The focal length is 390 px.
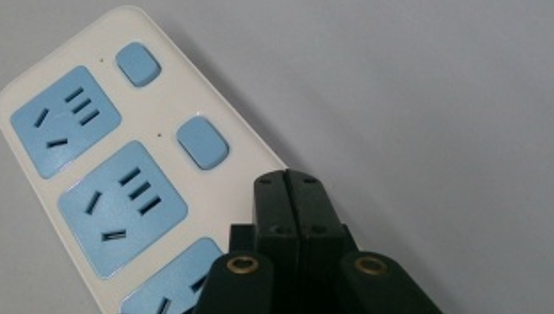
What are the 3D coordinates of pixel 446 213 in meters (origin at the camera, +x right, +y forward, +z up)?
(0.057, 0.135, -0.019)

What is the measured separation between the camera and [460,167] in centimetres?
14.1

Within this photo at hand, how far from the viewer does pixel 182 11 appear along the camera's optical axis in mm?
181

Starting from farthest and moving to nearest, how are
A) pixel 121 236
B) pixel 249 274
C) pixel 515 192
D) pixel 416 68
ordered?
pixel 416 68 → pixel 515 192 → pixel 121 236 → pixel 249 274

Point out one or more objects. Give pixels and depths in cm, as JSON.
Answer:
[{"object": "white power strip", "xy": [135, 165], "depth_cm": 12.1}]

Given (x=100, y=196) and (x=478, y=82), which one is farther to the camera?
(x=478, y=82)

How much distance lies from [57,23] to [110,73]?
0.081m

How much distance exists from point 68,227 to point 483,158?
0.466 ft

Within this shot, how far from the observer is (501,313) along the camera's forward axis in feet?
0.402

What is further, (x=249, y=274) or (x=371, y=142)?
(x=371, y=142)

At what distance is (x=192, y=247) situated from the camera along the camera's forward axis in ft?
0.358

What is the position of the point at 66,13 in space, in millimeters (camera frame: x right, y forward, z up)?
(-107, 190, 73)

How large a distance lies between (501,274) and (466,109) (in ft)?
0.194

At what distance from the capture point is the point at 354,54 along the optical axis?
0.533 ft

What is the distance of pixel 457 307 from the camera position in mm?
124

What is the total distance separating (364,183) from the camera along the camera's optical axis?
0.142 meters

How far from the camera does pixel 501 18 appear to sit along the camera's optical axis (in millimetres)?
161

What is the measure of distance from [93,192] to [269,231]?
71 millimetres
